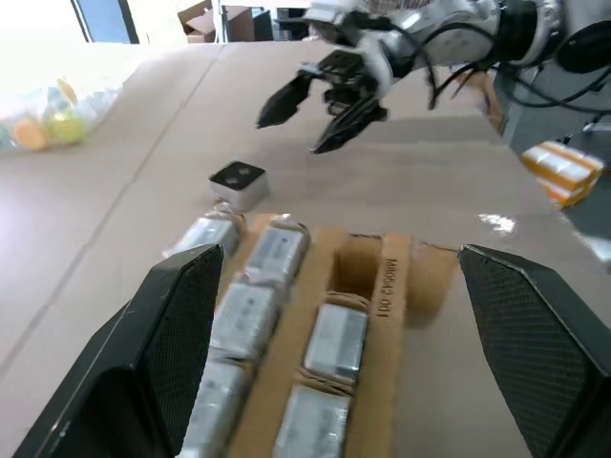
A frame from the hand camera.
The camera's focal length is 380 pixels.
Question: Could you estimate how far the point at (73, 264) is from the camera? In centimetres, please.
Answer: Somewhere near 26.5 cm.

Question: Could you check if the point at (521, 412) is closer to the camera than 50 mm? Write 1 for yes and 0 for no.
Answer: 0

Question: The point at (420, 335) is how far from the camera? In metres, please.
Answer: Approximately 0.217 m.

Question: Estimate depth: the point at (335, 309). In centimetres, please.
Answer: It's 18.6 cm away.

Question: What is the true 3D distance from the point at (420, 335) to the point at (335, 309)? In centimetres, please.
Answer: Straight line: 6.4 cm.

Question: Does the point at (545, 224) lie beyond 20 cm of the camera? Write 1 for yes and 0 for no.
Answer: 1

